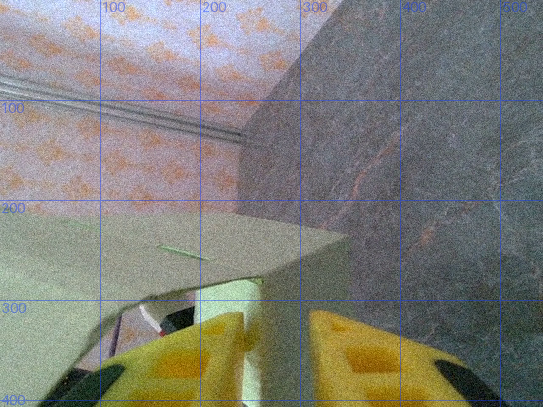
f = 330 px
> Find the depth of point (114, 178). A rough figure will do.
Roughly 72cm.
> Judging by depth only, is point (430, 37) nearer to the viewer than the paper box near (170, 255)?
No.
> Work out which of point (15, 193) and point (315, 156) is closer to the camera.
Point (315, 156).
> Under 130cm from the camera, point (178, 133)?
Yes.
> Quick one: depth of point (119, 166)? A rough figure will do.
Roughly 73cm.
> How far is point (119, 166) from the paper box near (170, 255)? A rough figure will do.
Roughly 71cm.
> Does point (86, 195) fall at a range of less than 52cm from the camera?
No.
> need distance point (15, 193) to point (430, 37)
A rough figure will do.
Roughly 75cm.
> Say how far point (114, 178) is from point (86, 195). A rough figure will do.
Roughly 7cm.
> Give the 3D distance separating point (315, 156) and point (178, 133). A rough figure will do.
Roughly 45cm.
